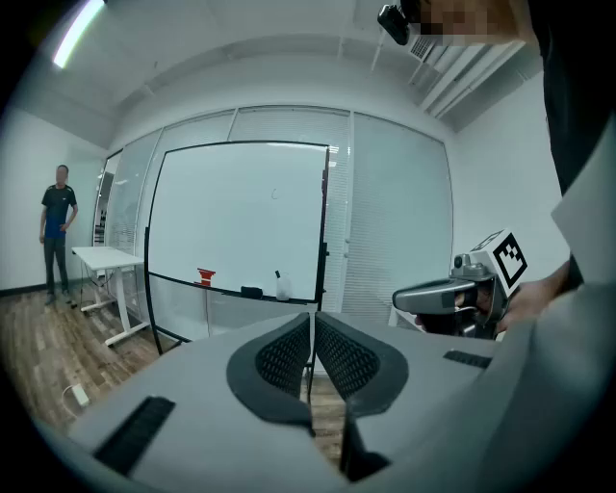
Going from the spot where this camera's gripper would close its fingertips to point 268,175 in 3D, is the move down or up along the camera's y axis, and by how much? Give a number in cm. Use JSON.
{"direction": "up", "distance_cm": 43.9}

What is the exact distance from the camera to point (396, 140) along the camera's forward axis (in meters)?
1.101

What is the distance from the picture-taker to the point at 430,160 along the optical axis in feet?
3.652

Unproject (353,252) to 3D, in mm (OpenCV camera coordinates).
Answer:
(337, 59, 1089)

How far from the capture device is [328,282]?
107.7cm

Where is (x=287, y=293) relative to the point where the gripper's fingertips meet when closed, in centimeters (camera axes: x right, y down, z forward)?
(-12.5, 19.8, 62.0)

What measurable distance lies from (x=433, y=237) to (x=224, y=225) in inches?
65.81

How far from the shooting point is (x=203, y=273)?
72.6 centimetres

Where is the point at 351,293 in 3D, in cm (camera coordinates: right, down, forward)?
(33.0, 38.0, 108.8)

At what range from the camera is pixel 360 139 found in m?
1.091

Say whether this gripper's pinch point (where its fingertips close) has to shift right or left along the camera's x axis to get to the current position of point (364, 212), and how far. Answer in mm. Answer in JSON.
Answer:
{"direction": "right", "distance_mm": 422}

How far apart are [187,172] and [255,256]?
2.375 ft

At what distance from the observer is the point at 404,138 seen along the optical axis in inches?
43.43

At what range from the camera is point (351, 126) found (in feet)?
3.557

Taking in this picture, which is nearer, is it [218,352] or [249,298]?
[218,352]

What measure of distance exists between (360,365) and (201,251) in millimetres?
930

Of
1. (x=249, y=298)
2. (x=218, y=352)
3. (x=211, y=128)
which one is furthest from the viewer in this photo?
(x=211, y=128)

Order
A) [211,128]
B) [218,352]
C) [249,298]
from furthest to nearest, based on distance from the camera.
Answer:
[211,128] > [249,298] > [218,352]

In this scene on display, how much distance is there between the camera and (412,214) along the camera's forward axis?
111.0 centimetres

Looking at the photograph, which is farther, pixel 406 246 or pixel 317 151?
pixel 406 246

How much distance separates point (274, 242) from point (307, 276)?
0.253m

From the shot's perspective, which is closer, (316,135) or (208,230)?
(208,230)

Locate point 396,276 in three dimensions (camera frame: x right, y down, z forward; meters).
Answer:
(0.727, 0.268, 1.107)

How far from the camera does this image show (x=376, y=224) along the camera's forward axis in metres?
1.098

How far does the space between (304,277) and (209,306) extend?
0.940 m

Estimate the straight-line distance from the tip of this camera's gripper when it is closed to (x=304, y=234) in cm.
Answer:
66.1

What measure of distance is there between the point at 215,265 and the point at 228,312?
567 mm
